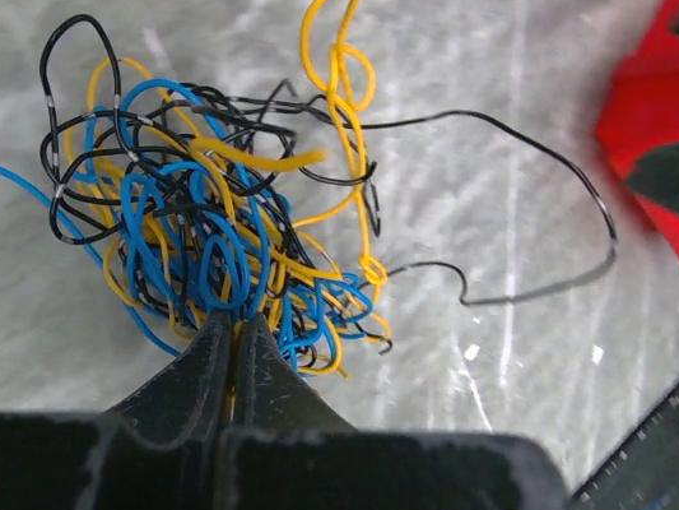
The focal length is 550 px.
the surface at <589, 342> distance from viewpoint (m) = 0.330
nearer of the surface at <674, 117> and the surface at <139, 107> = surface at <139, 107>
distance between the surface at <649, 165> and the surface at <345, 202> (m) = 0.098
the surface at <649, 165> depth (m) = 0.138
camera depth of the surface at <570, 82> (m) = 0.285
